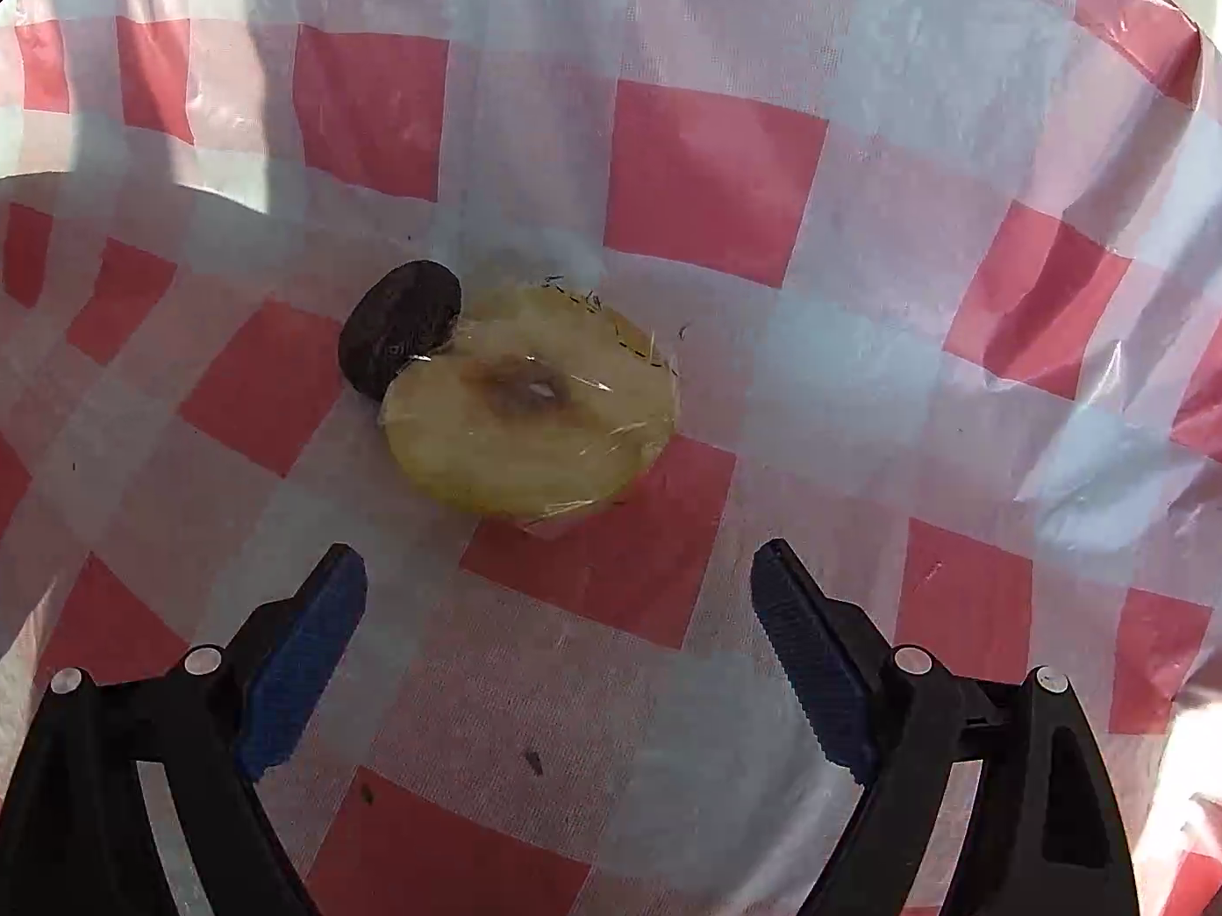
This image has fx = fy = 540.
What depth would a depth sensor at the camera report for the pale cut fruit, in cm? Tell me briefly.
Roughly 11.7 cm.
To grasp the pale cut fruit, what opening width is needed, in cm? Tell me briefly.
Just about 5.9 cm.
